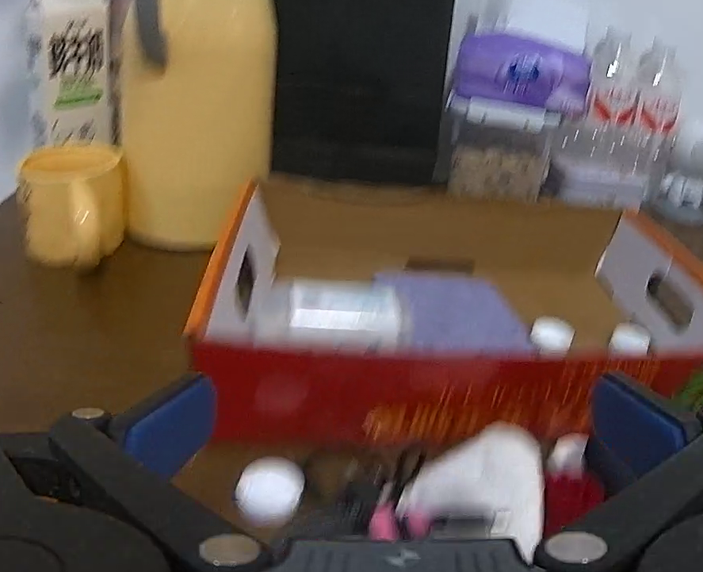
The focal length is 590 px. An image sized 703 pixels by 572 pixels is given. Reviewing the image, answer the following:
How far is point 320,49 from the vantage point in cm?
56.7

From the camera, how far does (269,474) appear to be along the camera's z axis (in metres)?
0.273

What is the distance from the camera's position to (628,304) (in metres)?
0.455

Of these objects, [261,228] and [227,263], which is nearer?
[227,263]

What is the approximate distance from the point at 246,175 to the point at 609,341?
32.8 cm

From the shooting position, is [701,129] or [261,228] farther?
[701,129]

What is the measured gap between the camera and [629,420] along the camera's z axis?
115 mm

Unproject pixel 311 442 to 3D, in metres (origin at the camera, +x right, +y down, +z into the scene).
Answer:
(-0.022, 0.081, 0.299)

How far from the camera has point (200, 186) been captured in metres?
0.480

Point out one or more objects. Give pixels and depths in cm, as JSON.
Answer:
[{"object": "box", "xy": [473, 384], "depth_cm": 28.1}]

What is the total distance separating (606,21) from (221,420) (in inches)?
25.52

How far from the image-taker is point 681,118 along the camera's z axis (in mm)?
692

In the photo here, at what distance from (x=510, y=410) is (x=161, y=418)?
0.708 ft

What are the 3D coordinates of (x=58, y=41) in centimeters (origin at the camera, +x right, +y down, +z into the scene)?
(-28.8, -22.5, 48.4)

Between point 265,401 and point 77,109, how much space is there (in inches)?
16.03

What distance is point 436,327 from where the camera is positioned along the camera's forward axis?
391 millimetres

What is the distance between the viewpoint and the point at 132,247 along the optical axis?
495 mm

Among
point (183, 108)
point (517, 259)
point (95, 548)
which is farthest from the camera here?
point (517, 259)
